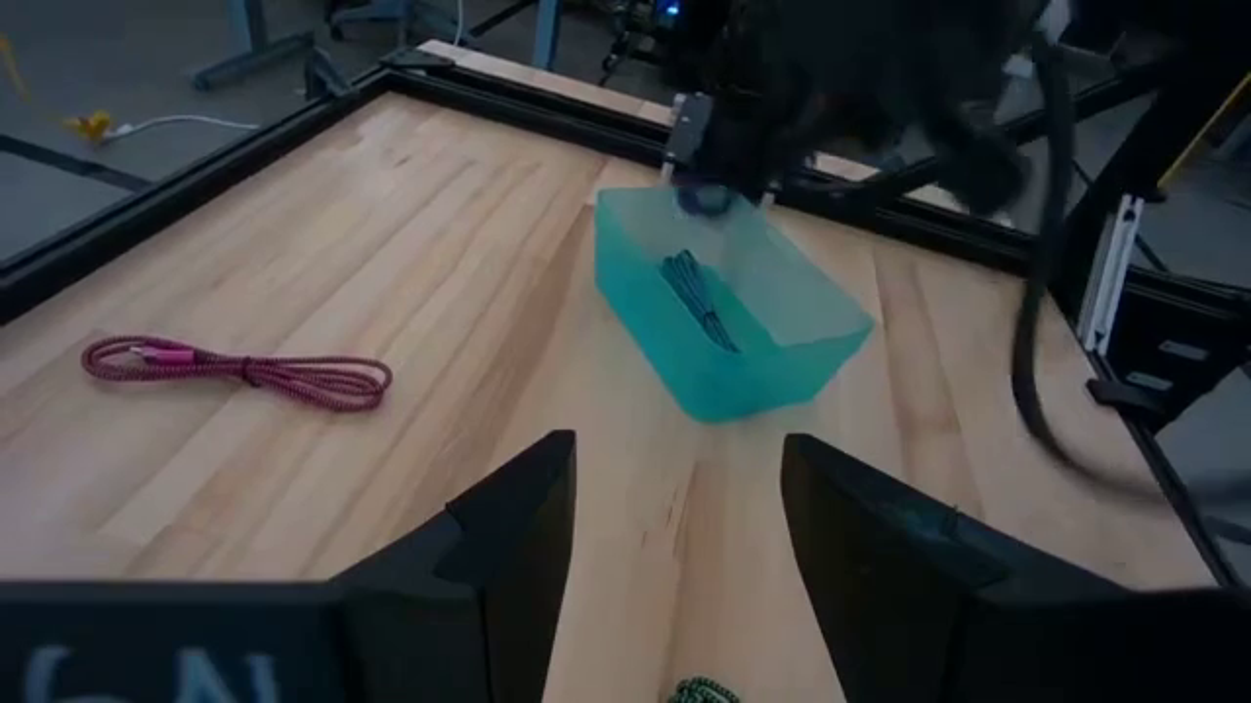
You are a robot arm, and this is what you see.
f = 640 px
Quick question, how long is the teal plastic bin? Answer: around 20.6 cm
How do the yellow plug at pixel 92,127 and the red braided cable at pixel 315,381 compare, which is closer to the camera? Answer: the red braided cable
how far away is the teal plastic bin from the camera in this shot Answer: around 47.1 cm
